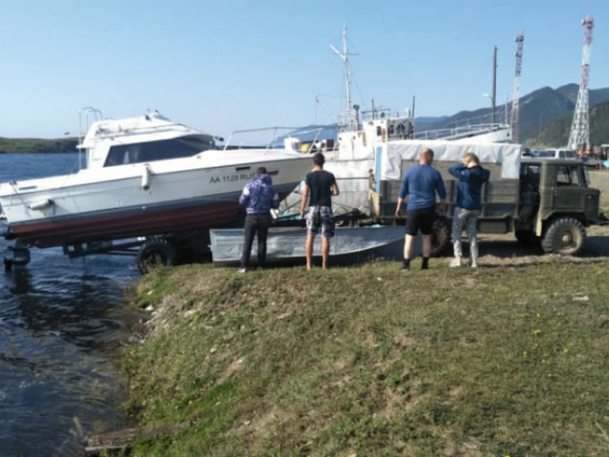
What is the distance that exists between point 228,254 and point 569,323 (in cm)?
661

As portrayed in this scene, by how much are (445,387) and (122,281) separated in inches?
440

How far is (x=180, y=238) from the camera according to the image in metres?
13.8

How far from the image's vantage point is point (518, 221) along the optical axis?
486 inches

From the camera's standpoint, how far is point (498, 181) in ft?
39.7

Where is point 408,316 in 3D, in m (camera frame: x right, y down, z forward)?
(1.19, 1.01, 6.57)

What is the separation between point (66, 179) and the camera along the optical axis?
13.1 m

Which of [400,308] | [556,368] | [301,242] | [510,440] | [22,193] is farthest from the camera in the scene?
[22,193]

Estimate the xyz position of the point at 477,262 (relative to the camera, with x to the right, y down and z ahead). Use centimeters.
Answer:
(290, 57, 964)

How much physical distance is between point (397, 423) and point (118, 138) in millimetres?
11317

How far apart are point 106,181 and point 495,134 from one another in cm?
1886

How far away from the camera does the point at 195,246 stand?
14.2 meters

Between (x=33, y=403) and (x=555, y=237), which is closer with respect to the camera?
(x=33, y=403)

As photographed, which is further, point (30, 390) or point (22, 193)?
point (22, 193)

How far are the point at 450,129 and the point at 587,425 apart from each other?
23340 mm

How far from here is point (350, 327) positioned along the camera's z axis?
6808mm

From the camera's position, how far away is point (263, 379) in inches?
247

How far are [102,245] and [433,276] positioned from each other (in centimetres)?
831

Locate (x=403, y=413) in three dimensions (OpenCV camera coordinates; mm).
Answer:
(801, 1495, 4639)

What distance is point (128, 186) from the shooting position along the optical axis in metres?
13.0

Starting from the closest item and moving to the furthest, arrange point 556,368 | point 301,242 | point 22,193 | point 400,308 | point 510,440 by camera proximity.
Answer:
point 510,440
point 556,368
point 400,308
point 301,242
point 22,193

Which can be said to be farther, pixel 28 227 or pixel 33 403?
pixel 28 227

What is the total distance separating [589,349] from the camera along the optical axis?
212 inches
